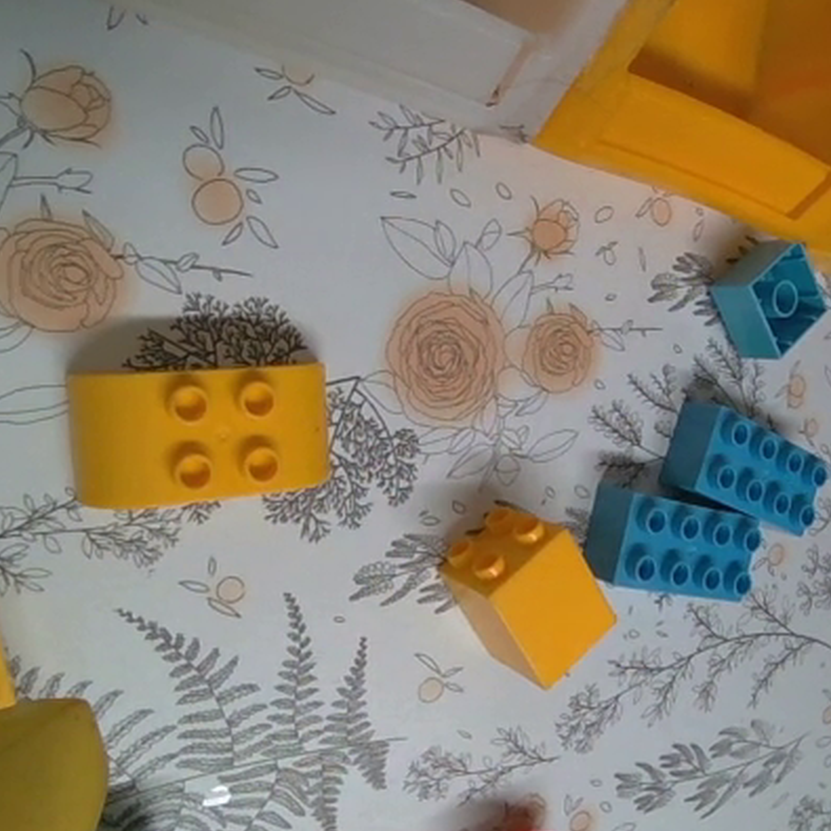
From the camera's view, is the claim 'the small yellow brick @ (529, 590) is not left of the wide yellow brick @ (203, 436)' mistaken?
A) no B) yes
A)
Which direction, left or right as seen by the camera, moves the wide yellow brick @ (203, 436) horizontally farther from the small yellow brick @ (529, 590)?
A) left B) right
A)
